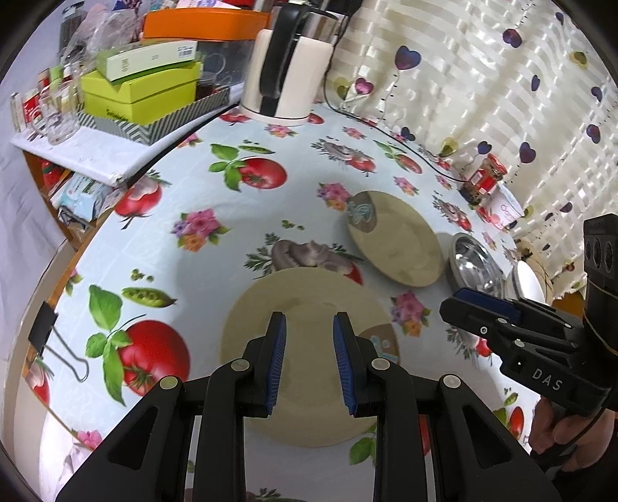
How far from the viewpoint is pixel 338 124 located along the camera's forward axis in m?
0.469

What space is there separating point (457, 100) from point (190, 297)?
68.0 cm

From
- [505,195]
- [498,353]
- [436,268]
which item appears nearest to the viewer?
[498,353]

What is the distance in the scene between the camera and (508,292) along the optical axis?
27.1 centimetres

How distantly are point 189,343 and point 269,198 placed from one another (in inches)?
7.17

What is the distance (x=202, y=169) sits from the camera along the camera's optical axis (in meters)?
0.269

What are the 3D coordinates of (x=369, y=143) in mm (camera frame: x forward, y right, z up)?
(456, 135, 249)

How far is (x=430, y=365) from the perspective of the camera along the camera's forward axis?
215 mm

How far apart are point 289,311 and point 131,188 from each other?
231 mm

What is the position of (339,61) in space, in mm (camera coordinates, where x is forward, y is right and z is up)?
(395, 73, 446)

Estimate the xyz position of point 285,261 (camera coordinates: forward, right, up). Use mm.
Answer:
(233, -22, -2)

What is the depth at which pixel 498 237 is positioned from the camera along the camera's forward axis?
0.450 metres

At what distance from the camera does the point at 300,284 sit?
0.677 ft

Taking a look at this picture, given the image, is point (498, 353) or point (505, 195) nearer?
point (498, 353)

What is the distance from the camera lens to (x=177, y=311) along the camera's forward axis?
0.578 feet

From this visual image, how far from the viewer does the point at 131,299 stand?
0.543 ft

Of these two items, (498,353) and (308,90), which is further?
(308,90)

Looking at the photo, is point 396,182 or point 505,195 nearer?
point 396,182

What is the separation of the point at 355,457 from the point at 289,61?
508 mm

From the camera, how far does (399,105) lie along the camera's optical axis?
465 millimetres

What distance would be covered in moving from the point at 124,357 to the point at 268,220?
7.85 inches

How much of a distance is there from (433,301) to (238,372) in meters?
0.264

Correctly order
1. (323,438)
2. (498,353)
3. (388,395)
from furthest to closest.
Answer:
(323,438), (498,353), (388,395)
